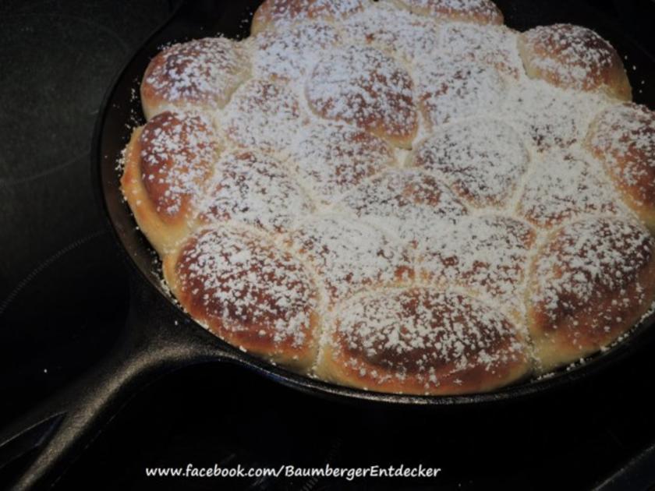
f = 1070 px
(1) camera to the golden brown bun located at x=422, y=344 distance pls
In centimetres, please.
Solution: 42.5
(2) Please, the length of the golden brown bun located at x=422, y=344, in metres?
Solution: 0.080
